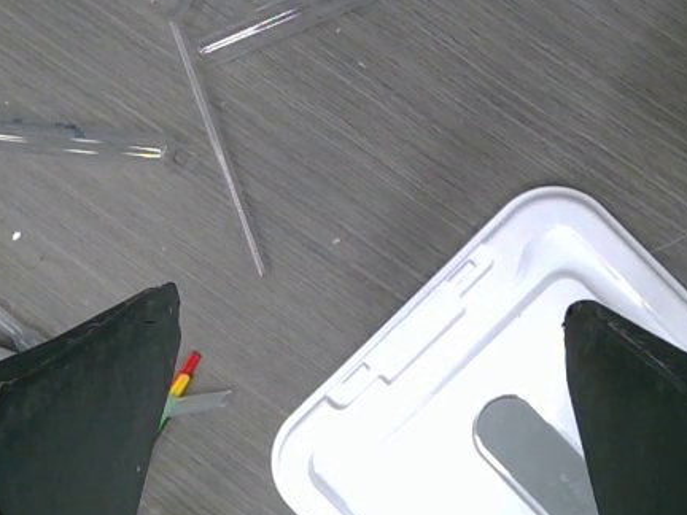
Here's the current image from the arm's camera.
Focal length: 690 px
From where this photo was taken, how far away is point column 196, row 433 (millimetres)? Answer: Around 371 mm
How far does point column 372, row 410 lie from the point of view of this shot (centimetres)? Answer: Around 34.7 cm
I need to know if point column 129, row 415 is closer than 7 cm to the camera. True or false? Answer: False
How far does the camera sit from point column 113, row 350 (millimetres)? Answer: Around 117 mm
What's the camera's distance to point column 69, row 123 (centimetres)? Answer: Around 36.9 cm
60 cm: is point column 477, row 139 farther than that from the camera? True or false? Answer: False
